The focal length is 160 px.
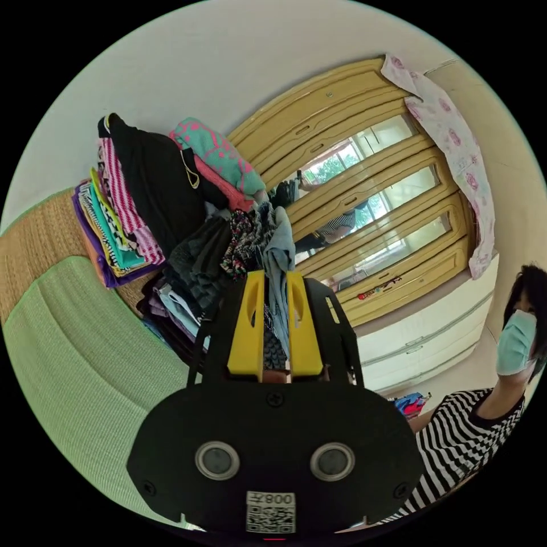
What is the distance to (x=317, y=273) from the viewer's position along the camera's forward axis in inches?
41.12

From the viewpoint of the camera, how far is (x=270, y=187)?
81.3cm

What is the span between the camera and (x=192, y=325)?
35.8 centimetres

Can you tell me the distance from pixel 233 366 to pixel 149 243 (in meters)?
0.419

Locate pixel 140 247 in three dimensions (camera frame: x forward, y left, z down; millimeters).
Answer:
(315, 346, -78)

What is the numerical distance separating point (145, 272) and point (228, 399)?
20.84 inches

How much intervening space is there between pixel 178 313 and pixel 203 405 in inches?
14.79

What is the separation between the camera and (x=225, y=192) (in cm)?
57.0

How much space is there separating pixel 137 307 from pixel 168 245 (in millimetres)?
221

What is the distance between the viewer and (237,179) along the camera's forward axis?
56.2cm

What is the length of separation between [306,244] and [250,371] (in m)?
0.969

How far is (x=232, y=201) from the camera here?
1.950 ft

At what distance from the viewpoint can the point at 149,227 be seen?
316mm

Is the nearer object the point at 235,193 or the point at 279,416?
the point at 279,416

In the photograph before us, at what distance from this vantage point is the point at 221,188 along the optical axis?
21.82 inches

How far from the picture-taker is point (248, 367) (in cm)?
6.2

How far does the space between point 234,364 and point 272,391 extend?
0.073 feet

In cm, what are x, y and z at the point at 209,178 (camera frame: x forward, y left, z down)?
(51.4, 25.8, -38.5)

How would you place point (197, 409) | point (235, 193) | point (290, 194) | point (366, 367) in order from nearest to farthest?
point (197, 409)
point (235, 193)
point (290, 194)
point (366, 367)

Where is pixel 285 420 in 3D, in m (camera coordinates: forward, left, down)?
(0.040, -0.003, 0.047)

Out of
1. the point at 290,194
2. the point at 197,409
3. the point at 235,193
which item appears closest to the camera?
the point at 197,409

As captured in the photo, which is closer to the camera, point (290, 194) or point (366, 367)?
point (290, 194)
